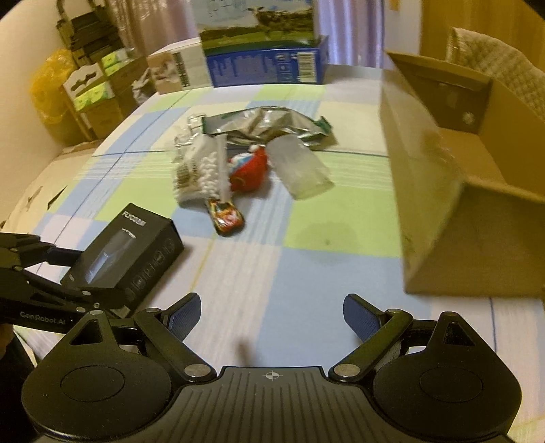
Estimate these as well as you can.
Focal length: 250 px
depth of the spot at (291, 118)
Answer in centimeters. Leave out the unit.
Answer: 34.0
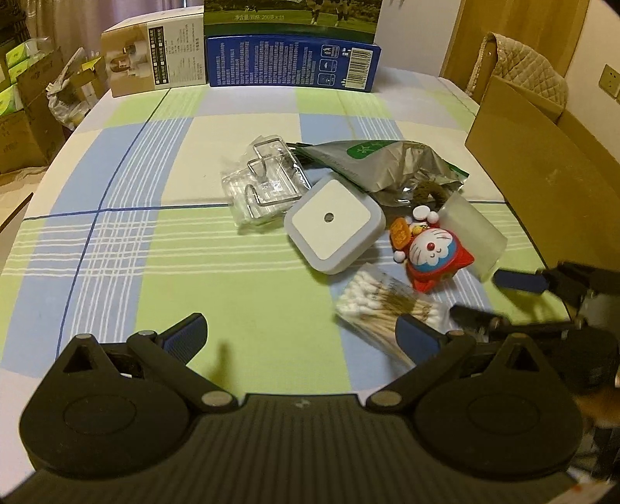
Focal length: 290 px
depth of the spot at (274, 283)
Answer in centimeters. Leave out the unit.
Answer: 21.7
